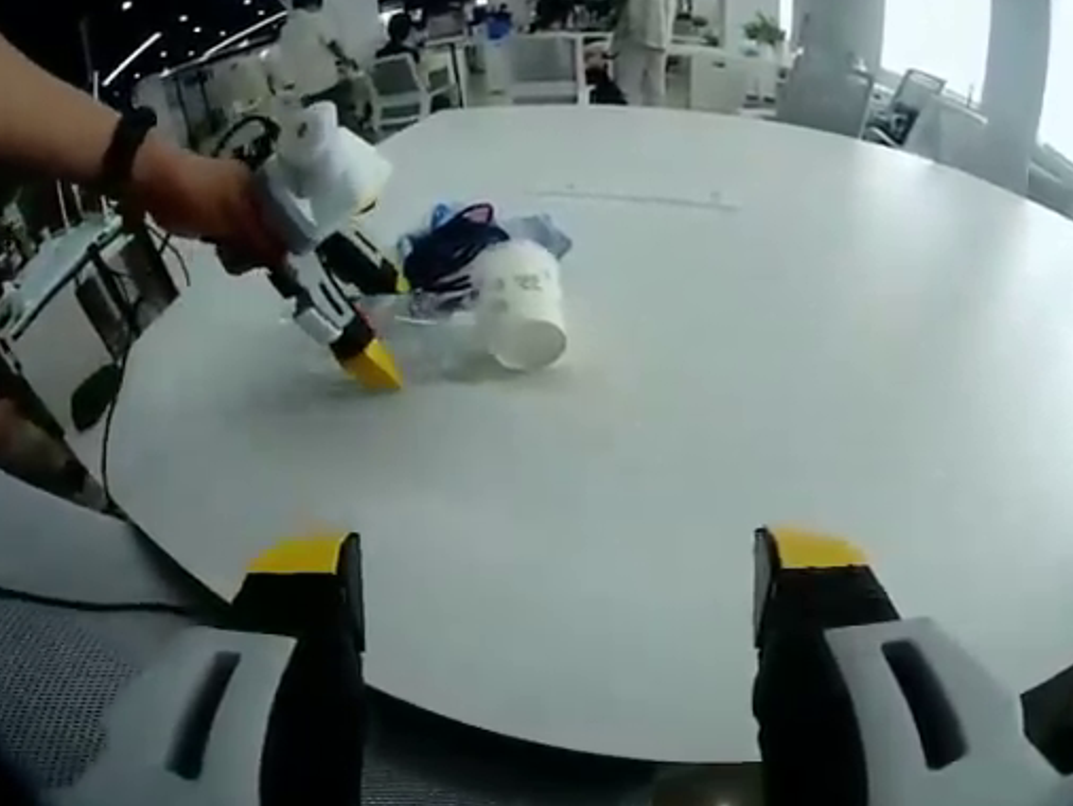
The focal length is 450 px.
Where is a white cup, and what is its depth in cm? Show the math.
Position in the image: (516, 274)
Edges: (473, 310), (560, 301)
Size in pixels = √((560 − 473)² + (310 − 301)²) = 87 px
Real size ≈ 6.1 cm
Distance = focal length × real size ÷ size in pixels = 450 × 6.1 ÷ 87 = 31.6 cm
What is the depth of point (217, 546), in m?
0.218
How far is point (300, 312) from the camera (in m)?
0.249
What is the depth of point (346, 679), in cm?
6.2
